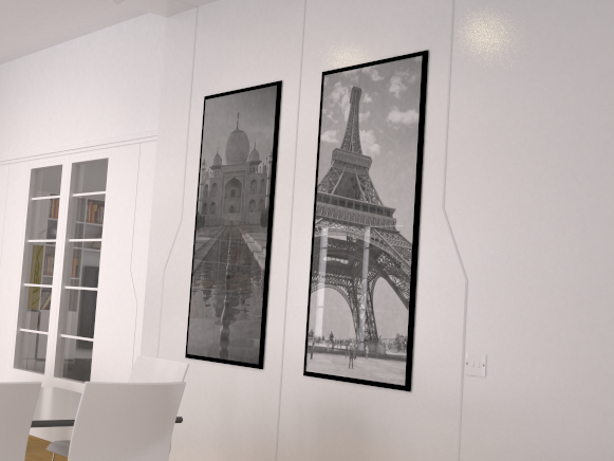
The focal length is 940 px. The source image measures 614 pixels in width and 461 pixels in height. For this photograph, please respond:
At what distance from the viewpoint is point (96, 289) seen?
296 inches

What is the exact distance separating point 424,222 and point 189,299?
201 cm

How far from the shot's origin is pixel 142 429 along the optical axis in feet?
12.2

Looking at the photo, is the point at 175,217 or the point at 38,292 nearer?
the point at 175,217

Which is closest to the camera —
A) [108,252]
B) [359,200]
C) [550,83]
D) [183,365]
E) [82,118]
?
[550,83]

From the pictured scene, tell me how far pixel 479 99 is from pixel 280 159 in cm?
146

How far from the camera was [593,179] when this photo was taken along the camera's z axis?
425 cm

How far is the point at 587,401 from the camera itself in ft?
13.7

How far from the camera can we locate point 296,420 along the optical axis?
5426 mm

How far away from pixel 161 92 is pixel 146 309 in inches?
62.3

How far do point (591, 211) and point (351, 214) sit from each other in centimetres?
142

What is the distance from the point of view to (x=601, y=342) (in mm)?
4143

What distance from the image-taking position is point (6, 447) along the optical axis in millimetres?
3333

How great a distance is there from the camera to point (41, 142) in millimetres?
8416

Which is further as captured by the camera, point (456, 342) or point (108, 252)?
point (108, 252)

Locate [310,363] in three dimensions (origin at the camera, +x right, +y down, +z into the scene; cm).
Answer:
(1, 75, 537)

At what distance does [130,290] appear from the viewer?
7.10 m

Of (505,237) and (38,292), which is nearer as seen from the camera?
(505,237)

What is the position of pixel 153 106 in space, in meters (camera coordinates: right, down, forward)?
(-1.18, -0.96, 7.13)

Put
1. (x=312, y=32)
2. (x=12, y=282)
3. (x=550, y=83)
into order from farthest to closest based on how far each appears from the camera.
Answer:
(x=12, y=282), (x=312, y=32), (x=550, y=83)

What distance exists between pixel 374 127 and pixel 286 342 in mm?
1366

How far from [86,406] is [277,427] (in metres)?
2.17

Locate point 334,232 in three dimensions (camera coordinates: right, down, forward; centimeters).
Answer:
(15, 1, 533)
